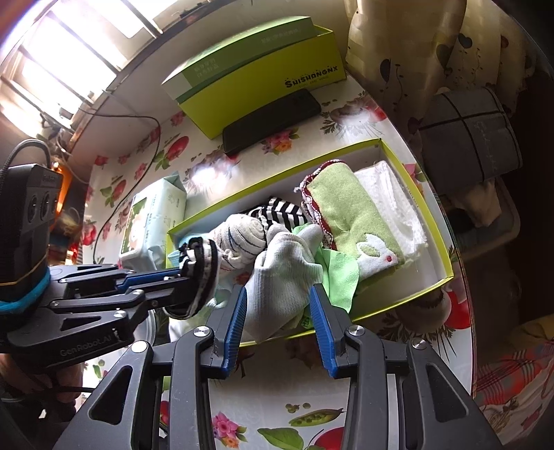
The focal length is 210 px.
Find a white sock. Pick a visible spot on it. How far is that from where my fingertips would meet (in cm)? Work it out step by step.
Where the fingertips would meet: at (278, 293), depth ~ 12.9 cm
White sock: at (285, 274), depth ~ 14.8 cm
Ahead = object depth - fingertip depth = 14.8 - 12.9 = 1.9 cm
Right of the fingertips ~ 0.5 cm
Down from the fingertips ~ -0.9 cm
Total distance = sqrt(ahead**2 + right**2 + down**2) = sqrt(1.9**2 + 0.5**2 + (-0.9)**2) = 2.2 cm
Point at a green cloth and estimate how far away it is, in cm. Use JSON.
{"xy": [339, 266], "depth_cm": 15.3}
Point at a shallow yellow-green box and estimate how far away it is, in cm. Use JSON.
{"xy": [310, 64], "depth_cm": 25.4}
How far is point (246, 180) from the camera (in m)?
0.278
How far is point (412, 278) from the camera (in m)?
0.159
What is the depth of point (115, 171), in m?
0.506
